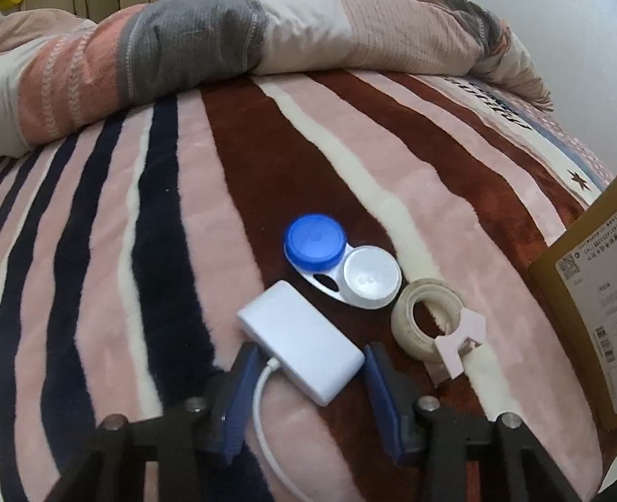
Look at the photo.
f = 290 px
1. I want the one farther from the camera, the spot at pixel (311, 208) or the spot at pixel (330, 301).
It would be the spot at pixel (311, 208).
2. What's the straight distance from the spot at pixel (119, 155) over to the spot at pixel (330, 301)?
Approximately 24.5 centimeters.
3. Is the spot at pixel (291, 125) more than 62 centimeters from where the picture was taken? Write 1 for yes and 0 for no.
0
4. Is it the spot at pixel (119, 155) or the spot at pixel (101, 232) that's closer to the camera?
Closer: the spot at pixel (101, 232)
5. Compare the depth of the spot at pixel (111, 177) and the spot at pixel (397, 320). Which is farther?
The farther one is the spot at pixel (111, 177).
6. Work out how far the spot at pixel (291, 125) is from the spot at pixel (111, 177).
About 16.9 centimeters.
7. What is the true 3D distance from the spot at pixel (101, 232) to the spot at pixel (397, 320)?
Around 19.0 centimeters.
